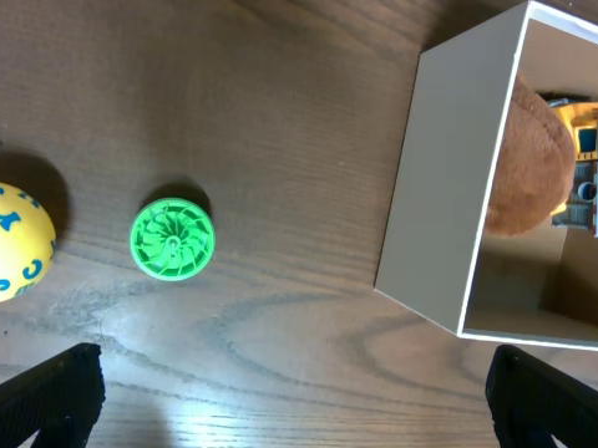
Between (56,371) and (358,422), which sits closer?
(56,371)

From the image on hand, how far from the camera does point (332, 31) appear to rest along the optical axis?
291 millimetres

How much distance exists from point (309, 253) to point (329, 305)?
4.5cm

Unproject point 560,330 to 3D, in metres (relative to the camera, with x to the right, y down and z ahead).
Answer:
(0.184, 0.075, 0.286)

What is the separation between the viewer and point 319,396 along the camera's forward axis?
0.32 metres

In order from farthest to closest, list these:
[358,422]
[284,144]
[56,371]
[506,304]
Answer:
[506,304] → [358,422] → [284,144] → [56,371]

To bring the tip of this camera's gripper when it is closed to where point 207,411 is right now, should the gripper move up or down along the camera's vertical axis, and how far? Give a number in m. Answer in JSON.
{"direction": "down", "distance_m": 0.102}

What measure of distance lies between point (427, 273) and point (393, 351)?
10.5cm

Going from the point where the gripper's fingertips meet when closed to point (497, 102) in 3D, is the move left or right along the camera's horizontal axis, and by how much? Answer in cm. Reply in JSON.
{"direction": "right", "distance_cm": 11.2}

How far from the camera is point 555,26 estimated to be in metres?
0.22

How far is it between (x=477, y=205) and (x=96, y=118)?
0.23 meters

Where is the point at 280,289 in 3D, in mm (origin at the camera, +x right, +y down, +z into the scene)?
(-13, 48, 299)

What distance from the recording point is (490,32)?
0.24 meters

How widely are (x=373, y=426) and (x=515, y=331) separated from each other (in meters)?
0.15

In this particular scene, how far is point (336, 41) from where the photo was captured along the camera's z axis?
0.29 meters

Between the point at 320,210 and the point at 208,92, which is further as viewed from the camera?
the point at 320,210

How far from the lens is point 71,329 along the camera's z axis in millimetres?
258

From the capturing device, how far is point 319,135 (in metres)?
0.29

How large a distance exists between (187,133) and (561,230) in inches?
13.09

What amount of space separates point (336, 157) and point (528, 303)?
0.734 ft

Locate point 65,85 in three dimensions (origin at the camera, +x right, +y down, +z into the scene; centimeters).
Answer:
(-14.4, -8.5, 24.4)

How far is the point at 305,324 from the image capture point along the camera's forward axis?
1.008 feet

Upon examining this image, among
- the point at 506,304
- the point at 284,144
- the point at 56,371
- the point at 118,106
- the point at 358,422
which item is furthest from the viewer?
the point at 506,304

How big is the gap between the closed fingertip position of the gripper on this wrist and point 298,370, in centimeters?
22.8

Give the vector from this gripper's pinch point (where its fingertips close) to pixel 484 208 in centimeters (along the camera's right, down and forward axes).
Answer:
(10.2, -4.2, 12.4)

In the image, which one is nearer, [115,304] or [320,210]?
[115,304]

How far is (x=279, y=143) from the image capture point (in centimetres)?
28.7
